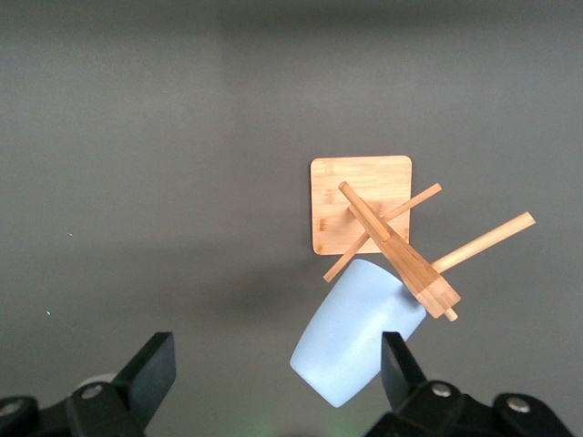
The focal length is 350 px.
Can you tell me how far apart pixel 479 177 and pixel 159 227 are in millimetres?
542

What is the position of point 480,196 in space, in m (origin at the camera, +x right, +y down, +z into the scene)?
(0.314, -0.040, 0.591)

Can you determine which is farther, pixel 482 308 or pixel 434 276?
pixel 482 308

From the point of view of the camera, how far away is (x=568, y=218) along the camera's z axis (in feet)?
1.976

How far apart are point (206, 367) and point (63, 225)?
35.6cm

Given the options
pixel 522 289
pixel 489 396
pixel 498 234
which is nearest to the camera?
pixel 498 234

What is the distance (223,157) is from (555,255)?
0.600m

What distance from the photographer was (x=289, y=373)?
0.661 meters

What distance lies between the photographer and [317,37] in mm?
532

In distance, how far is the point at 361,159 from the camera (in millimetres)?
565

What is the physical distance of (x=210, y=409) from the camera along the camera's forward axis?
67.5 centimetres

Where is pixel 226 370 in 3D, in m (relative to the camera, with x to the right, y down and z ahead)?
(-0.127, 0.281, 0.657)

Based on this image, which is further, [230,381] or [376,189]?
[230,381]

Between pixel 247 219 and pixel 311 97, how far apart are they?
22.3 centimetres

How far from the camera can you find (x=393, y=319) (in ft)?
0.910

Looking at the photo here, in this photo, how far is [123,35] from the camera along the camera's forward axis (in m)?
0.527

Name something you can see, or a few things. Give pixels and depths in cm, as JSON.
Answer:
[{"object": "cup", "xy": [355, 341], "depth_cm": 27.3}]

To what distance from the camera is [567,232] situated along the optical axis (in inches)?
23.93
